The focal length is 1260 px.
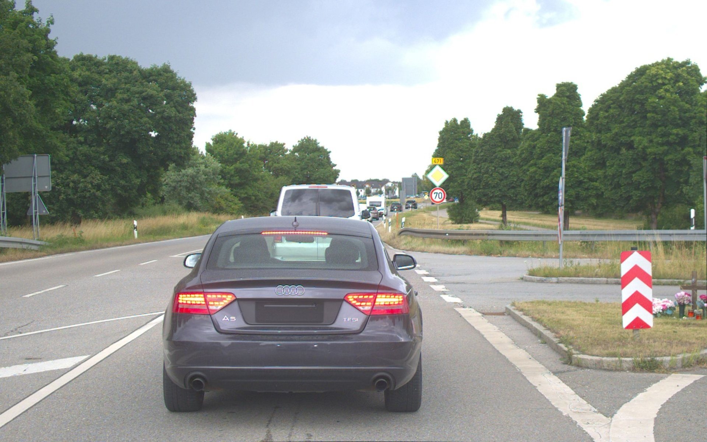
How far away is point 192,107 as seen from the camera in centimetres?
7222

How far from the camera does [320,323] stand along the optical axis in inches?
318

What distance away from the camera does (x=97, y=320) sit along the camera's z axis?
53.6 ft

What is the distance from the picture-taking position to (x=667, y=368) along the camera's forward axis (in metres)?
11.2

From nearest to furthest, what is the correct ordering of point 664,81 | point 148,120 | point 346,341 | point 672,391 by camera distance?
point 346,341 < point 672,391 < point 664,81 < point 148,120

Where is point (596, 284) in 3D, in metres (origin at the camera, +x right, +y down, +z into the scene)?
(4.79, 1.31, 24.64)

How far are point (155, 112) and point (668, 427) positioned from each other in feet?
210

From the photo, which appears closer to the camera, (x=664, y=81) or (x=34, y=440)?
(x=34, y=440)

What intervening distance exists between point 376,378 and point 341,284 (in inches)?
25.2

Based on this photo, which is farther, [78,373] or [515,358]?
[515,358]

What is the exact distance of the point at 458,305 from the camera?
1901cm

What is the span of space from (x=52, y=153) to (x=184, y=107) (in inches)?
735

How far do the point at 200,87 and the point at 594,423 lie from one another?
6586 centimetres

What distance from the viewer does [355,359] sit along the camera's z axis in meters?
7.97

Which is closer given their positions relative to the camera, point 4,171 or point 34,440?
point 34,440

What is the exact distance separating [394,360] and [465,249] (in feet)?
107

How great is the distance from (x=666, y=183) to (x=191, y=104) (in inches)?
1064

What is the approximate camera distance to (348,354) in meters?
7.96

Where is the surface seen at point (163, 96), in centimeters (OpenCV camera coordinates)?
(-1050, -669, 7065)

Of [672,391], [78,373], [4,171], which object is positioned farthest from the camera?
[4,171]

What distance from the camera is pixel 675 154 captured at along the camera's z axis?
6331cm

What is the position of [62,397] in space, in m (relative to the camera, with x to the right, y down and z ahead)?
(-2.24, 1.40, 9.79)

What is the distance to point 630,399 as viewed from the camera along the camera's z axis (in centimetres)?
988
